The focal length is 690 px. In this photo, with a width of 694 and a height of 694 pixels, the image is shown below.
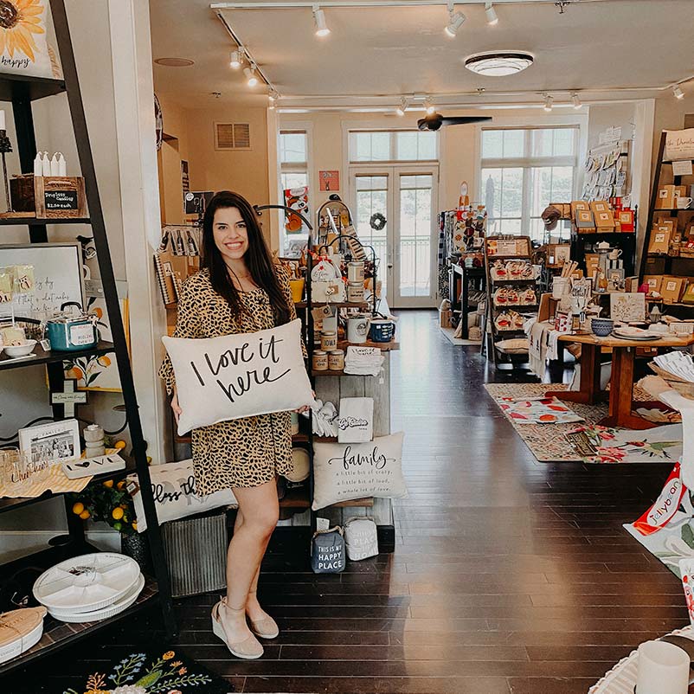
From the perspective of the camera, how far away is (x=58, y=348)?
2.22 meters

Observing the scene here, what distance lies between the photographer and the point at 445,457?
4.46 m

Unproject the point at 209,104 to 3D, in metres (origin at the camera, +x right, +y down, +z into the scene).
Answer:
(-1.40, -2.48, 7.01)

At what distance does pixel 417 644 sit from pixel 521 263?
549 cm

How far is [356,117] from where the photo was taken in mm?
10648

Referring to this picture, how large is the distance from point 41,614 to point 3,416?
0.97 m

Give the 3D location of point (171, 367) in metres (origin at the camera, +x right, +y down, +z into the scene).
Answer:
(-0.58, 0.07, 2.29)

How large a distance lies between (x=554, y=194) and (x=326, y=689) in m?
9.87

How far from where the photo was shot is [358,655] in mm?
2422

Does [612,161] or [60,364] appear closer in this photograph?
[60,364]

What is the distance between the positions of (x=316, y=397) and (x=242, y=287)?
39.2 inches

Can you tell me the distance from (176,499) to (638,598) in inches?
75.2

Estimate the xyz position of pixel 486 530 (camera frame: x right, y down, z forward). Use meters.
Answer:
(0.69, 0.91, 3.41)

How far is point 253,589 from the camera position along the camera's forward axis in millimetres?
2578

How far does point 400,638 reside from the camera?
2521 mm

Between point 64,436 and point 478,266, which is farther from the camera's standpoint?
point 478,266

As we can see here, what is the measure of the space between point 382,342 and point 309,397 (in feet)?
3.25

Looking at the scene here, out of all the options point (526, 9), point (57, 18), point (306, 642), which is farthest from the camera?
point (526, 9)

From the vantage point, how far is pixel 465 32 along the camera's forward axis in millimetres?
4613

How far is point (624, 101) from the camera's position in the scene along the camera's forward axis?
726 cm

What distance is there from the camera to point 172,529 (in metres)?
2.79

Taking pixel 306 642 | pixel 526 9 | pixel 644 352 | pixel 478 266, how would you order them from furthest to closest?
pixel 478 266 → pixel 644 352 → pixel 526 9 → pixel 306 642

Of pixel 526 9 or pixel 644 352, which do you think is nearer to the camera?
pixel 526 9
